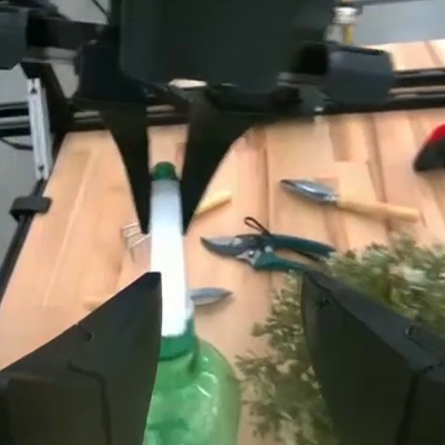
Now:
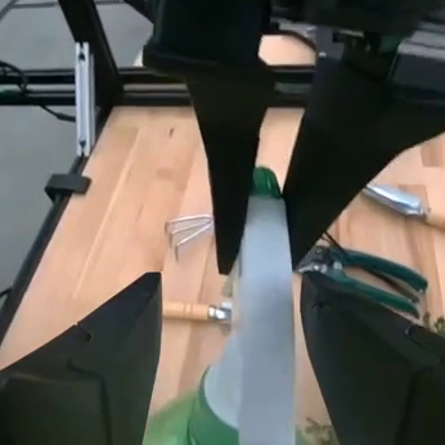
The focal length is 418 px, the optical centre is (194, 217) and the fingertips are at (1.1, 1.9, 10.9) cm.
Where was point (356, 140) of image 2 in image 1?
[216, 139]
